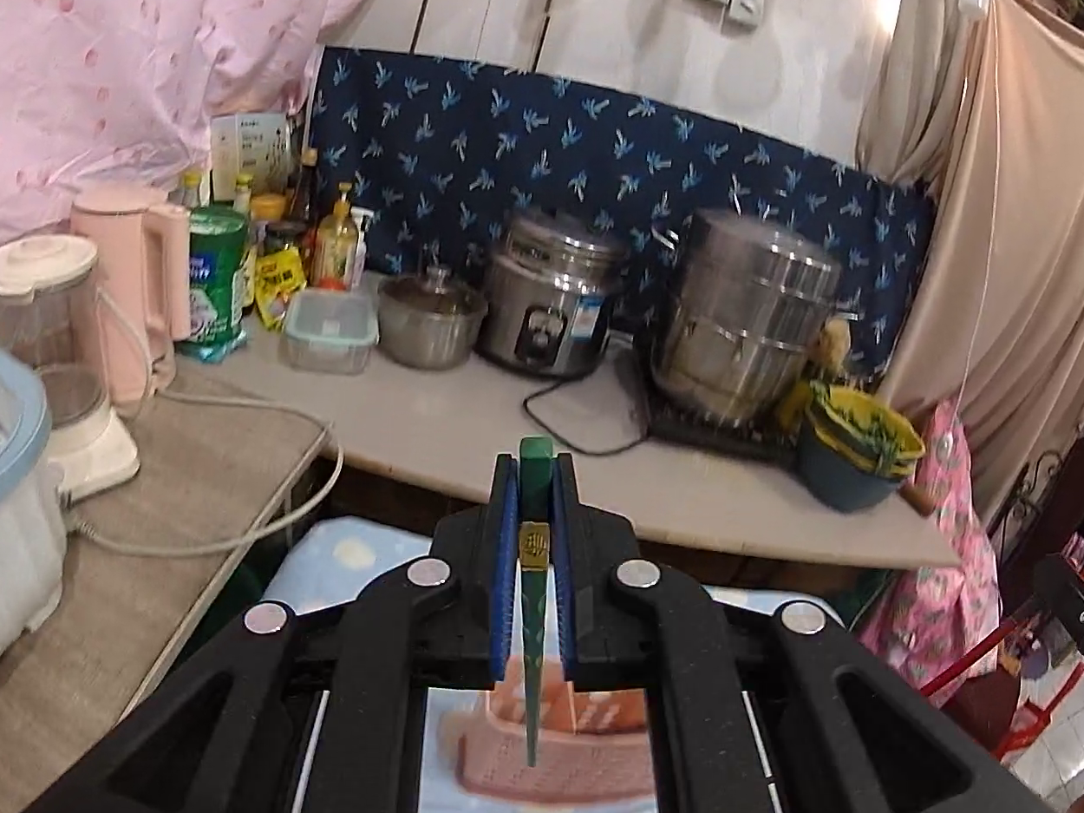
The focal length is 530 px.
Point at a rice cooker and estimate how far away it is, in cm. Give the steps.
Pixel: (554, 281)
Edge pixels: (485, 280), (613, 307)
Apparent size = sqrt((613 - 485)**2 + (307 - 280)**2) = 131 px
Physical size ~ 22.6 cm
Distance from the camera = focal length * physical size / apparent size = 530 * 22.6 / 131 = 91.4 cm
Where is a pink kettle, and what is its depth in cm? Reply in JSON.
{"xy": [140, 234], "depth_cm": 46.8}
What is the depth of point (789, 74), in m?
1.052
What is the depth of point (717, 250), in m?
0.778
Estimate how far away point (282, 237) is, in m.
0.883
